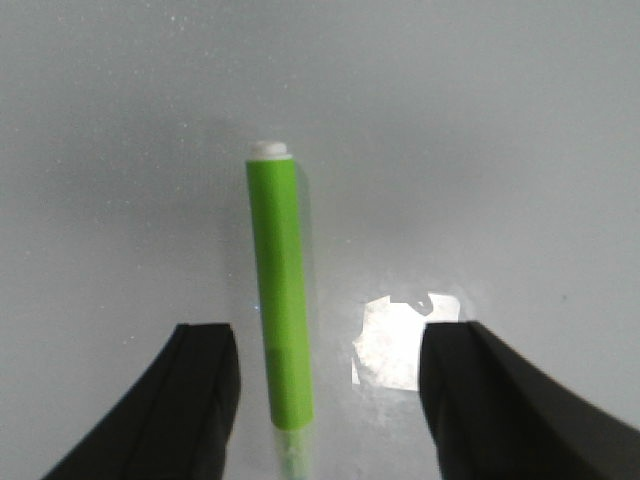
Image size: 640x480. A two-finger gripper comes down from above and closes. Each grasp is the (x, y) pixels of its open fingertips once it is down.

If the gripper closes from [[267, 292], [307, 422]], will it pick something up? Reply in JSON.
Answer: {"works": false, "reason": "finger_hits_object"}

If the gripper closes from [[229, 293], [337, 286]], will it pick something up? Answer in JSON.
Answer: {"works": true}

